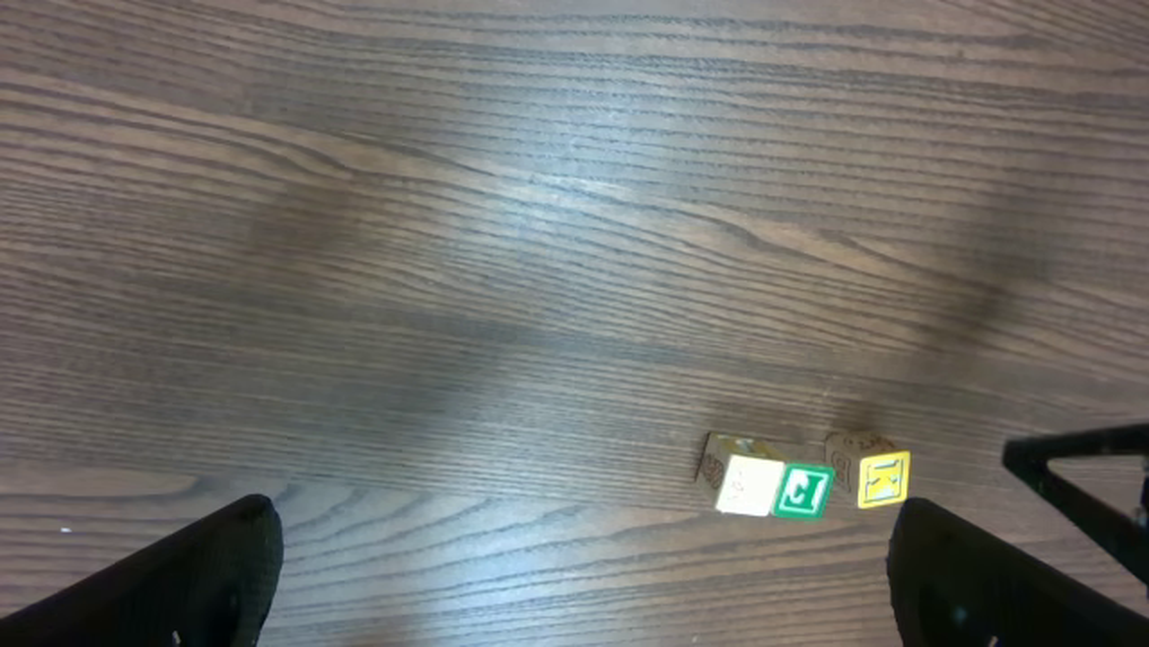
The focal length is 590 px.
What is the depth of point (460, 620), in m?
0.308
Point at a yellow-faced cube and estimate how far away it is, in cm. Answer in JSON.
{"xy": [868, 460], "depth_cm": 30.5}
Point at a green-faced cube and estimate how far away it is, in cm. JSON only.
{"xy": [808, 478], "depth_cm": 29.7}
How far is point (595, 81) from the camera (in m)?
0.263
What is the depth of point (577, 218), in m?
0.274
